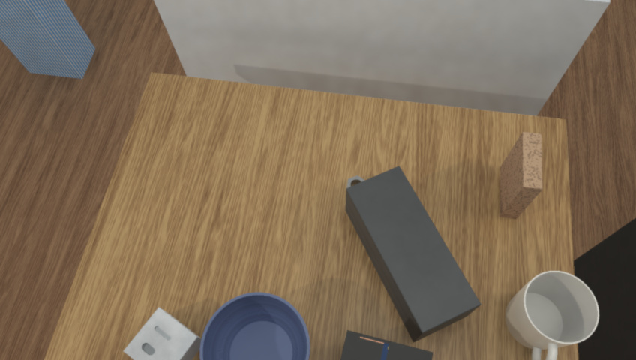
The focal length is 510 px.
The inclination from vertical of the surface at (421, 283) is 90°.
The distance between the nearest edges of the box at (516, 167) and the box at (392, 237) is 11.2 cm.
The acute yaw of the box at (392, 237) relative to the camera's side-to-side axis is 66°.
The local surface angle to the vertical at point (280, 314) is 31°.
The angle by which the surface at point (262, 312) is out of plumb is 36°.
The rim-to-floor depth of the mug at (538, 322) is 8.5 cm.
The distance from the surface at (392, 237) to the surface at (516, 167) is 18.9 cm.
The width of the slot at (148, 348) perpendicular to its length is 0.9 cm.
